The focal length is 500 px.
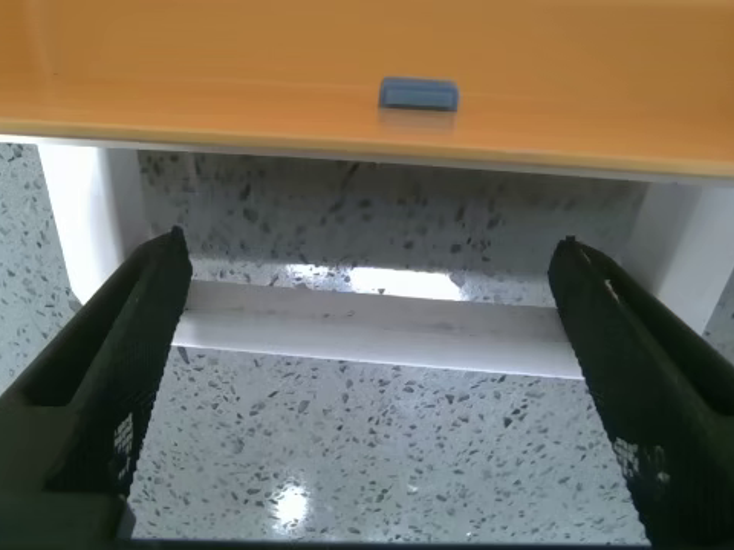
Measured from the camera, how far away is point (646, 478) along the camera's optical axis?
0.292 feet

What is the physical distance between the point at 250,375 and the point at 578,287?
0.351 feet

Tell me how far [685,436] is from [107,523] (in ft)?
0.273

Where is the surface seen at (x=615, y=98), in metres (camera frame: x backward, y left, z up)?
(-0.130, -0.062, 0.045)

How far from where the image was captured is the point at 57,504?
59 millimetres

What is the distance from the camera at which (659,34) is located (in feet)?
0.410

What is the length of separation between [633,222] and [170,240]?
124 mm

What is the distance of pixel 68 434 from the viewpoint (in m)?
0.067

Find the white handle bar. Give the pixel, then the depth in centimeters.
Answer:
(366, 324), 12.2 centimeters

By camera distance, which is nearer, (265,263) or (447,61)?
(447,61)

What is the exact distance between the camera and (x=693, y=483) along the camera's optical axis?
0.252 ft

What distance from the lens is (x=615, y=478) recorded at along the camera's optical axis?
18.3 centimetres

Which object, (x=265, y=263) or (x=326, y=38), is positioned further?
(x=265, y=263)

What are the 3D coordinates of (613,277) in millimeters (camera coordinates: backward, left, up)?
(-107, -51, -1)

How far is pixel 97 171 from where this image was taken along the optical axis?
10.6cm

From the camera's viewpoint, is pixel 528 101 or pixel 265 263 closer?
pixel 528 101

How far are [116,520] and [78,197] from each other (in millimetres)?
77

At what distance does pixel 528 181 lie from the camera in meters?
0.139
